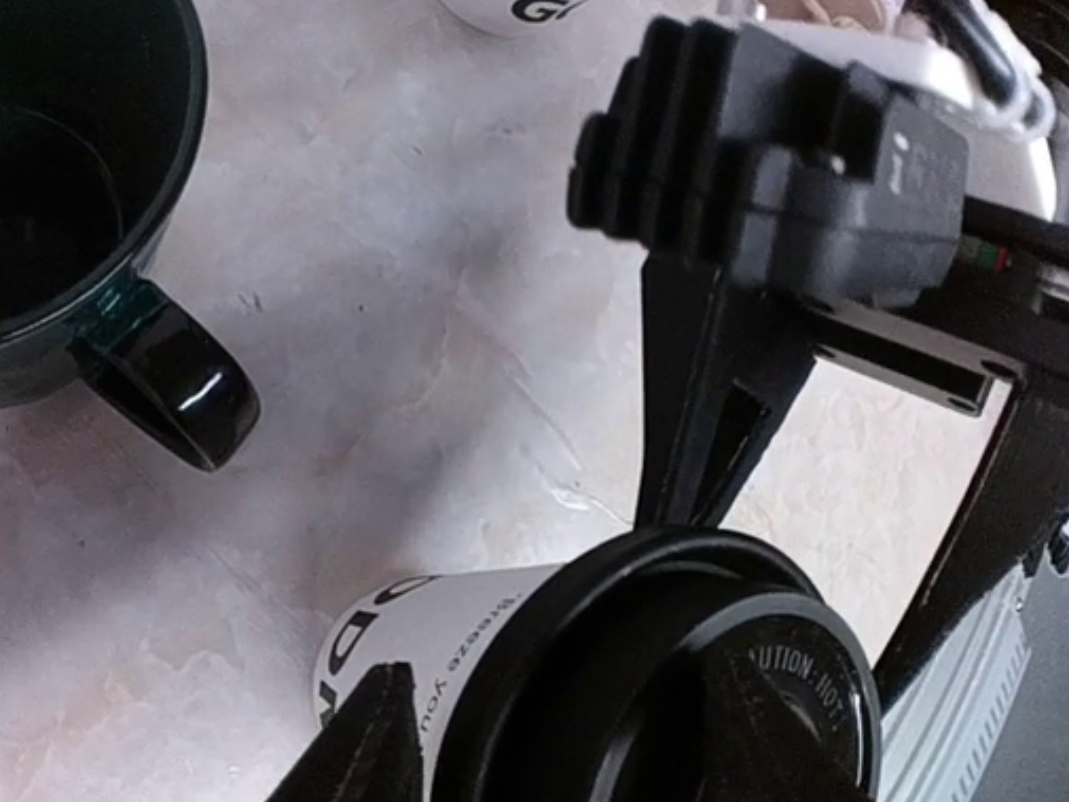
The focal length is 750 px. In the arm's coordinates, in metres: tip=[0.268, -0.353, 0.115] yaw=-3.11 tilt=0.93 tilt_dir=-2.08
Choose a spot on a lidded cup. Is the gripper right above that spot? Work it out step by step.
Lidded cup: pixel (612, 705)
Going straight down, the gripper lands at: (559, 695)
Error right in the image ≈ 0.001 m
Error up in the image ≈ 0.000 m
Image right, in the arm's axes = (cos(yaw), sin(yaw)) = (cos(-3.11), sin(-3.11)) = (-1.000, -0.032)
Image up, in the arm's axes = (-sin(yaw), cos(yaw)) = (0.032, -1.000)
Move = error right · image right + error up · image up = 0.001 · (-1.000, -0.032) + 0.000 · (0.032, -1.000) = (-0.001, 0.000) m
Target = tip + move = (0.268, -0.353) + (-0.001, 0.000) = (0.267, -0.353) m
Distance to move = √((-0.001)² + 0.000²) = 0.001 m
Lined up (within 0.02 m)? 0.001 < 0.02, so yes
